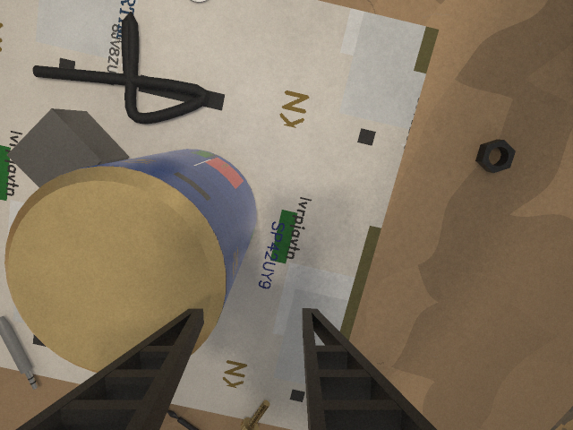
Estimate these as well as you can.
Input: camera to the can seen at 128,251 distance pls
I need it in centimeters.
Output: 12.5 centimeters
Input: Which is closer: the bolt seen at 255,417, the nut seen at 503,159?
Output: the nut
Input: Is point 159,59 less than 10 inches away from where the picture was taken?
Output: yes
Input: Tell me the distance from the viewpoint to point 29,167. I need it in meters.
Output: 0.197 meters
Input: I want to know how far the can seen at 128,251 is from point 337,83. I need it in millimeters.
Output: 147 millimeters
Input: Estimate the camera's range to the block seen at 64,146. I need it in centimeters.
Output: 19.5 centimeters
